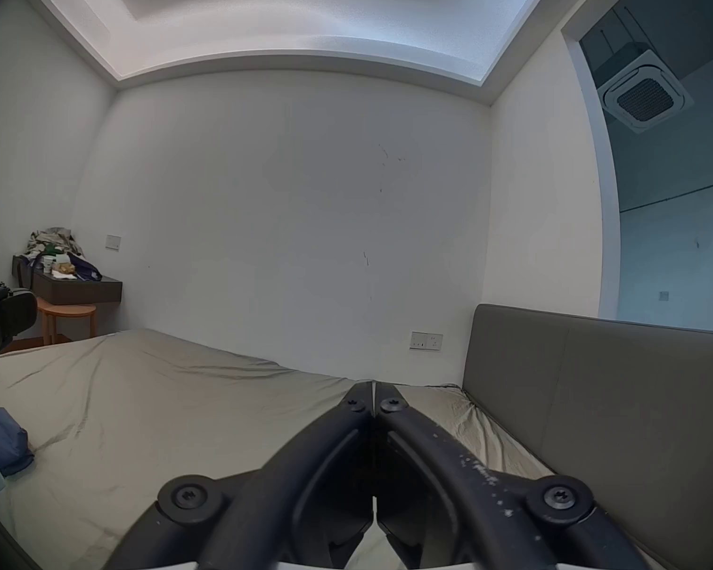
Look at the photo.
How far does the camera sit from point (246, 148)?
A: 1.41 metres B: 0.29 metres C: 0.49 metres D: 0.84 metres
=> A
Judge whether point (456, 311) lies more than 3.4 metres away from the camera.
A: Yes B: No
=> B
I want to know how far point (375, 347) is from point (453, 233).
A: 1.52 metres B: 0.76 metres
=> B
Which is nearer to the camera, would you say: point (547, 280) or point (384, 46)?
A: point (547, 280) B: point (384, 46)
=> A
